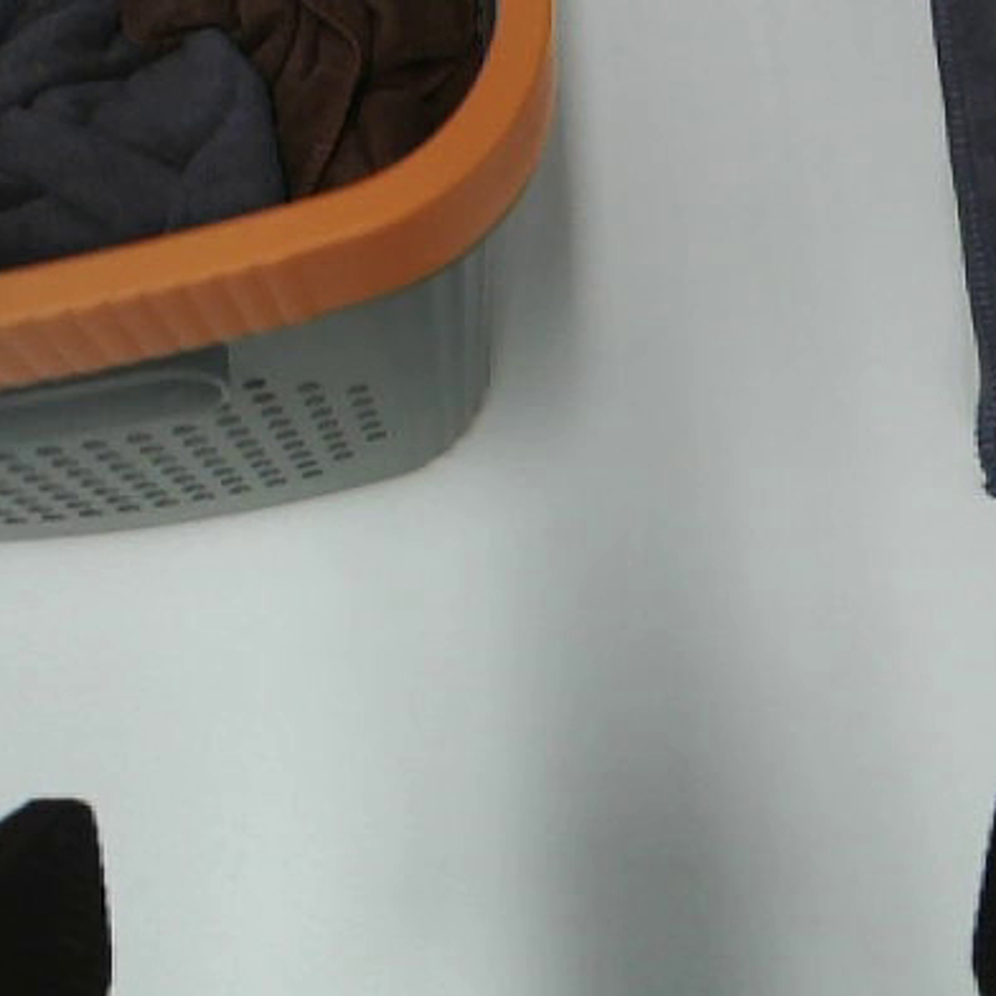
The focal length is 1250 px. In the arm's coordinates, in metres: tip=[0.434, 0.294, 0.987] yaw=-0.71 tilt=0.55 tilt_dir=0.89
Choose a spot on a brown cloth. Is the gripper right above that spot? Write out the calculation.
Brown cloth: at (369, 74)
Spot straight below the gripper: (531, 824)
Offset right in the image ≈ -0.048 m
Offset up in the image ≈ 0.201 m
Image right, in the arm's axes = (cos(yaw), sin(yaw)) = (cos(-0.71), sin(-0.71)) = (0.758, -0.652)
Image up, in the arm's axes = (-sin(yaw), cos(yaw)) = (0.652, 0.758)
Move = offset right * image right + offset up * image up = -0.048 * (0.758, -0.652) + 0.201 * (0.652, 0.758) = (0.095, 0.184) m
New position = tip + move = (0.434, 0.294) + (0.095, 0.184) = (0.529, 0.478) m
Distance to move = sqrt(0.095^2 + 0.184^2) = 0.207 m
Lined up (within 0.02 m)? 0.207 >= 0.02, so no
